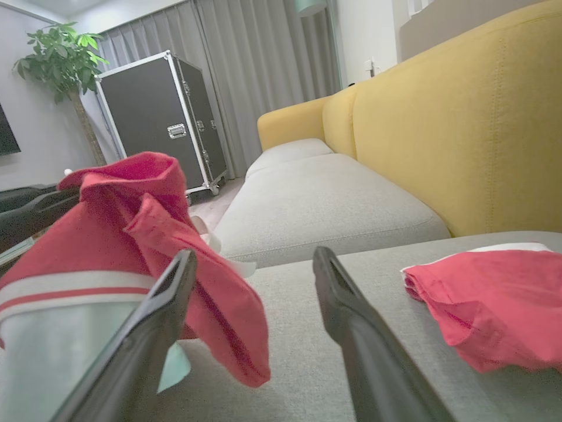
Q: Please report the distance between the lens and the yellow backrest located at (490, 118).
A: 0.525 m.
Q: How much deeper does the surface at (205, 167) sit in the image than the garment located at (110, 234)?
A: 2.540 m.
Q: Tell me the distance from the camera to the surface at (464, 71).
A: 0.567 m.
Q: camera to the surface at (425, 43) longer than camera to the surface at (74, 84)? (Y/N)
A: N.
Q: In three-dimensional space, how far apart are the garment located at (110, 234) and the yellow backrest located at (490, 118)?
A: 0.605 m.
